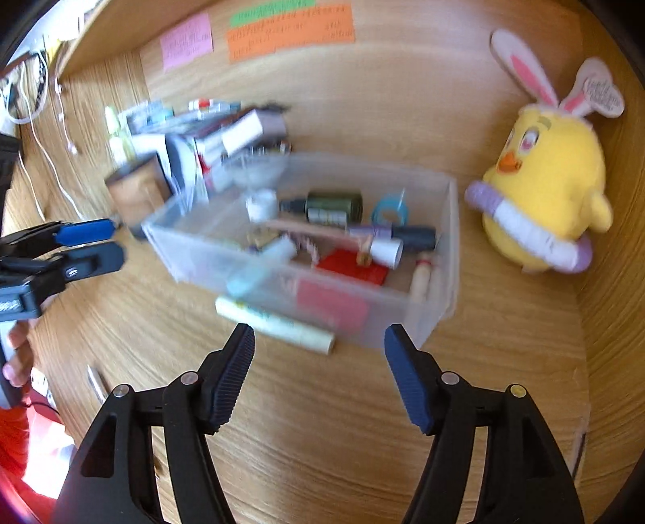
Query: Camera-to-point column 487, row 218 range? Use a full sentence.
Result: The distance from the camera to point column 487, row 218 is 211 mm.
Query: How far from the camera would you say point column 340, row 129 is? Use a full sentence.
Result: Along the camera's viewing axis, point column 340, row 129 is 325 mm out.
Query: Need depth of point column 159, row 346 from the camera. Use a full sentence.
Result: From the viewpoint of this photo, point column 159, row 346 is 193 mm away.
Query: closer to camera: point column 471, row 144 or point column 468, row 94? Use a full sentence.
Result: Of point column 471, row 144 and point column 468, row 94, the shallower in depth is point column 468, row 94.
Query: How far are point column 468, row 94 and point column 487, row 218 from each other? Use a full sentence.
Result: Taking depth into account, point column 468, row 94 and point column 487, row 218 are 167 mm apart.
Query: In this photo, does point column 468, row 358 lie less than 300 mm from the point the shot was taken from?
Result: yes
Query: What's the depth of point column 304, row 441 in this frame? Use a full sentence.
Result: In this image, the depth of point column 304, row 441 is roughly 135 mm.
